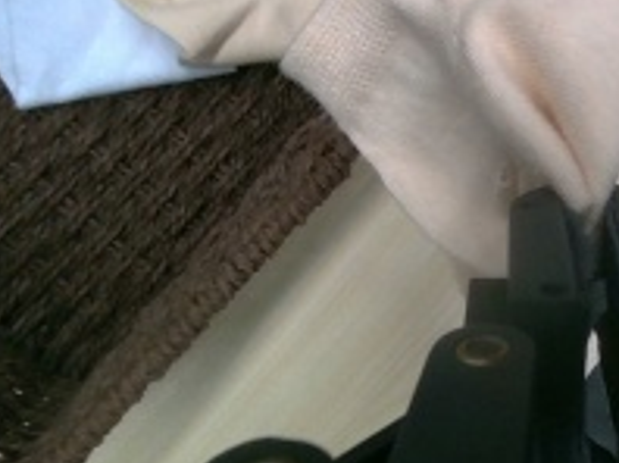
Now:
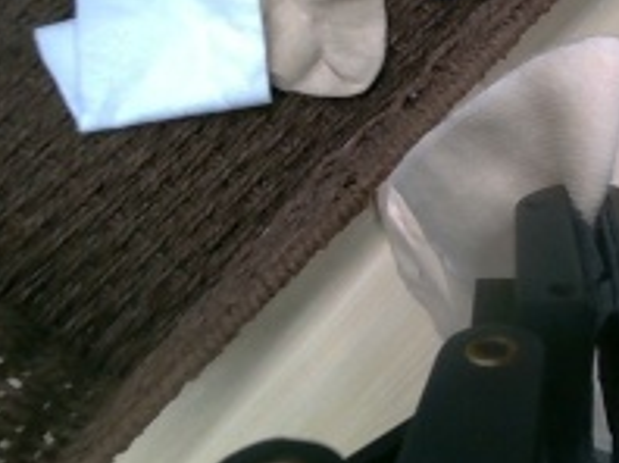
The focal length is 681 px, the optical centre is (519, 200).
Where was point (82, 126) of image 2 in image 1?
[21, 102]
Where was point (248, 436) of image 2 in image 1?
[229, 436]
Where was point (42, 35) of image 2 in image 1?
out of view
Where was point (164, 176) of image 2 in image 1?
[118, 155]
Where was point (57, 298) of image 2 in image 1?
[4, 295]
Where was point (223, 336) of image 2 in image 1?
[190, 329]
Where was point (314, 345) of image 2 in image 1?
[294, 335]
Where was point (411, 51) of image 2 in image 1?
hidden
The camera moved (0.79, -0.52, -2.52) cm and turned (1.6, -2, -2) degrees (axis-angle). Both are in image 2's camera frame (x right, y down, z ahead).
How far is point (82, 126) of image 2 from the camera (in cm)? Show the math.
In image 1: (21, 102)
Lens distortion: too large to triangulate
Depth by eye ≈ 29.4 cm
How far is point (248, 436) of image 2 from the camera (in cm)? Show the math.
In image 1: (229, 436)
Lens distortion: small
Without the rotation = (229, 436) rotated by (-1.6, 2, 2) degrees = (246, 444)
Parallax in y = 444 − 436 = 8 px, too small to triangulate
Depth by eye ≈ 33.5 cm
